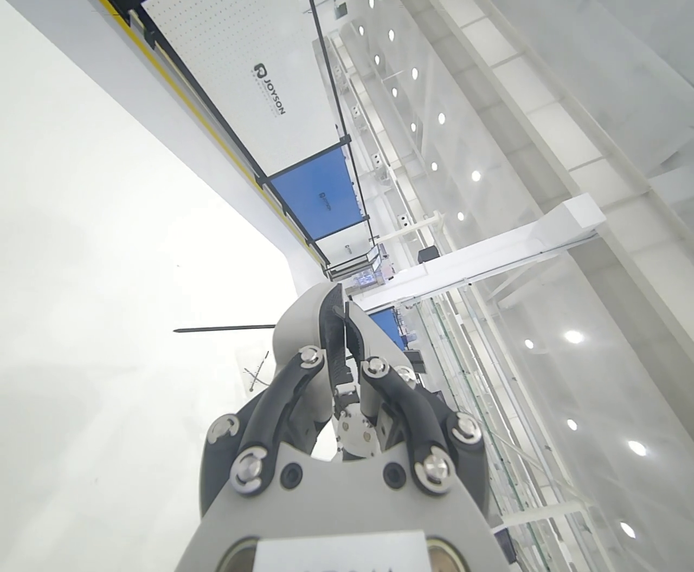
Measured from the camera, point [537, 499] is 160.4 inches away.
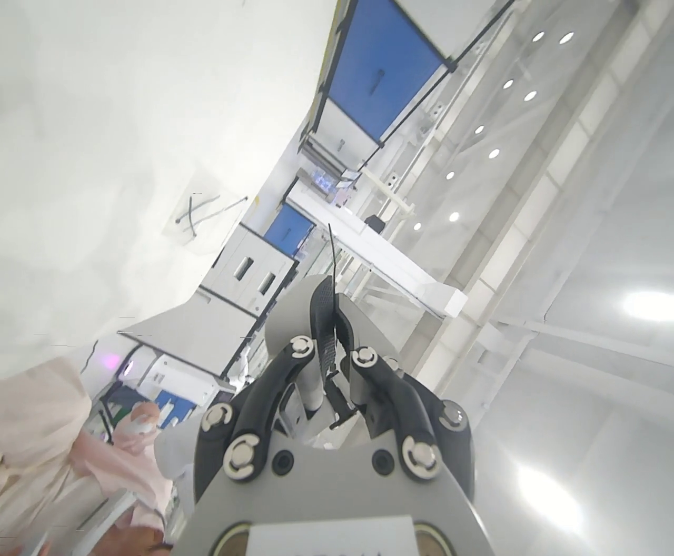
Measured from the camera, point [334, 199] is 145.5 inches away.
